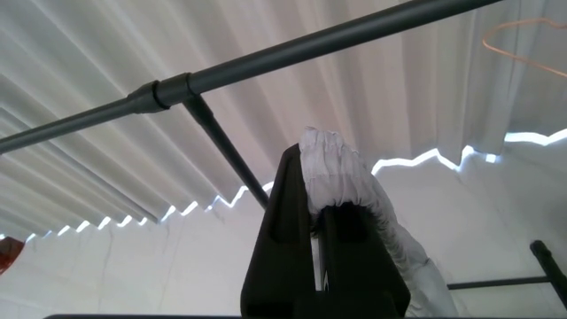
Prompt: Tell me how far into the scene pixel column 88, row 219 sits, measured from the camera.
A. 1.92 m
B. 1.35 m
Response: A

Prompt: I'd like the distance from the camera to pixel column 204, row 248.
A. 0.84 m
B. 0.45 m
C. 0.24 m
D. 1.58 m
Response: D

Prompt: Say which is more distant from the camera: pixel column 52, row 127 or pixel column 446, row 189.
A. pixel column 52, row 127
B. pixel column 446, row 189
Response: B

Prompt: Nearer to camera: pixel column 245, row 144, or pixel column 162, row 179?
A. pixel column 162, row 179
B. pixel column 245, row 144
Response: B

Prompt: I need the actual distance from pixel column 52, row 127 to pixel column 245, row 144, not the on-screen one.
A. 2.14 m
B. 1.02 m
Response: B

